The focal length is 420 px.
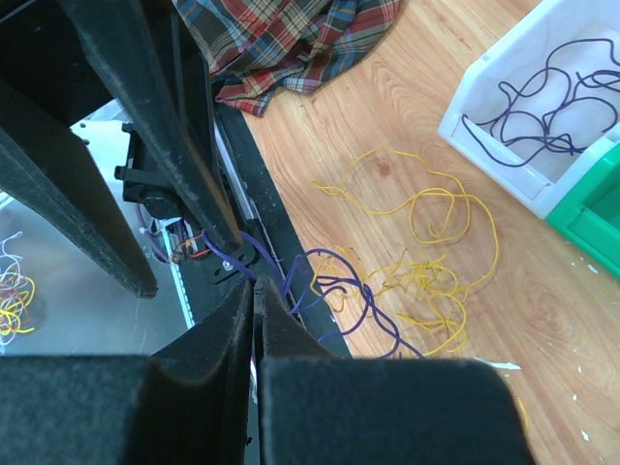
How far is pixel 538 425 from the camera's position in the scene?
0.336m

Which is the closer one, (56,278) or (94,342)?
(94,342)

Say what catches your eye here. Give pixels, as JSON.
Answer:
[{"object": "white bin", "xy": [487, 130]}]

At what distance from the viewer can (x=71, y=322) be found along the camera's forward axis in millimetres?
561

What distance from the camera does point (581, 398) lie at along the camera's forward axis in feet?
1.084

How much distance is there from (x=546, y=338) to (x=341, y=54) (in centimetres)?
36.1

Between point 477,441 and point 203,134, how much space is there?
0.437 ft

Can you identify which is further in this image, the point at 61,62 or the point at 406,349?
the point at 406,349

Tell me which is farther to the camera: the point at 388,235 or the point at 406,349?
the point at 388,235

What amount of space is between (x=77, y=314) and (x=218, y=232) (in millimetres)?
539

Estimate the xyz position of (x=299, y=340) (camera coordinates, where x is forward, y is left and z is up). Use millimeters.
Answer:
(86, 2, -22)

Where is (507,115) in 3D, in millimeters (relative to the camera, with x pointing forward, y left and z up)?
(399, -181, 108)

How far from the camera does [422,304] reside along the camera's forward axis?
392 mm

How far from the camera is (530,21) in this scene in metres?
0.342

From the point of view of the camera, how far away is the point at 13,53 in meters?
0.117

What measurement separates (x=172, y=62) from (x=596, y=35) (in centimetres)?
38.7

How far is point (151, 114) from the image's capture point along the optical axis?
0.107 metres

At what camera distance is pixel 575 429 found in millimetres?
327
